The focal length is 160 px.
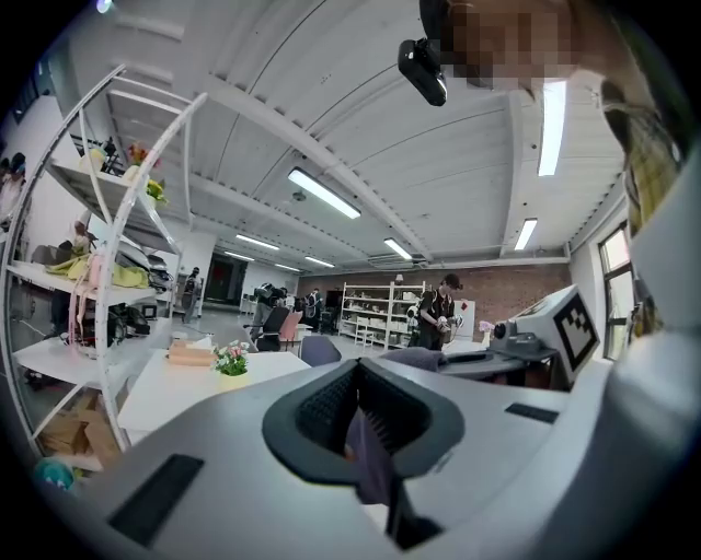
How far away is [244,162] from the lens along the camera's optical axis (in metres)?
1.912

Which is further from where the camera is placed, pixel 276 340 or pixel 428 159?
pixel 276 340

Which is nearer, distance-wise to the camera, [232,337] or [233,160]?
[232,337]

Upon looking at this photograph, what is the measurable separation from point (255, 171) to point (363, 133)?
1764 mm

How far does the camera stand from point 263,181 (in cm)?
234.9

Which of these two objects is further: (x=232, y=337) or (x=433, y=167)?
(x=433, y=167)

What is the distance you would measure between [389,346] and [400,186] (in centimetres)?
413.8

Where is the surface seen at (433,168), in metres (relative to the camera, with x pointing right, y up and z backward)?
(1.030, 1.427, -1.789)

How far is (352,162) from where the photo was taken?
192.2 centimetres

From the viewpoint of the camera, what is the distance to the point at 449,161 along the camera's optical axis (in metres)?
1.603

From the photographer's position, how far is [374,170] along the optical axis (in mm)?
2013

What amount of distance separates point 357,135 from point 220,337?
8.261ft

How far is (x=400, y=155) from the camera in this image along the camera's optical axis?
170.5cm

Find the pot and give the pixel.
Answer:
[232, 378]

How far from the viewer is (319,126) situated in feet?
4.643

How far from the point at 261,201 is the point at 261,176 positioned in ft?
2.663

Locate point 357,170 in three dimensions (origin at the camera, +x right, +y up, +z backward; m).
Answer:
(0.057, 1.507, -2.044)

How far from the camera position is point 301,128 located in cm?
142.4
